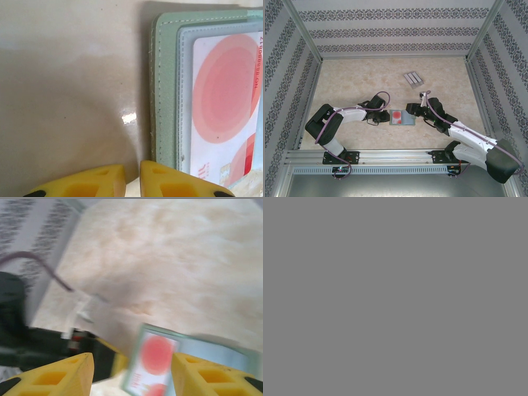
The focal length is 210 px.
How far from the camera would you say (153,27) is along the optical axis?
7.6 cm

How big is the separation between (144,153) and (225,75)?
0.052 m

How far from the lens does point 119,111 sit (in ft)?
0.269

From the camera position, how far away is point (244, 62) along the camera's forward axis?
0.101 m

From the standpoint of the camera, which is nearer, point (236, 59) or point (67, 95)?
point (67, 95)

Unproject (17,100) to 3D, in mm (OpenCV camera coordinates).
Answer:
(-35, 0, 62)

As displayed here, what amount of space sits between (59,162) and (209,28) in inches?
3.17

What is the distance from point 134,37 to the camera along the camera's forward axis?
0.076m

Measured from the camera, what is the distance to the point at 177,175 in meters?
0.075

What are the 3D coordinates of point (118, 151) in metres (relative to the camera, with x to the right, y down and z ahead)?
(-0.005, 0.022, 0.087)

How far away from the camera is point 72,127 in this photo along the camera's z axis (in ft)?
0.243

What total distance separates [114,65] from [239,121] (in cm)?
7.6

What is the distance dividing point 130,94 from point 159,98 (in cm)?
1.2

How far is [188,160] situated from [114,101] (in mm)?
46

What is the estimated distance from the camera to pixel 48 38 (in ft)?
0.203

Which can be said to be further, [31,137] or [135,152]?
[135,152]

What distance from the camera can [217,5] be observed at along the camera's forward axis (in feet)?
0.304

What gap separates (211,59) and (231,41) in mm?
14

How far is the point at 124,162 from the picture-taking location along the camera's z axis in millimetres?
91

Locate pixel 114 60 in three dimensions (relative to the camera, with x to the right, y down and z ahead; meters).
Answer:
(-0.006, -0.014, 0.075)

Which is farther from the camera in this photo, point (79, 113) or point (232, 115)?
point (232, 115)
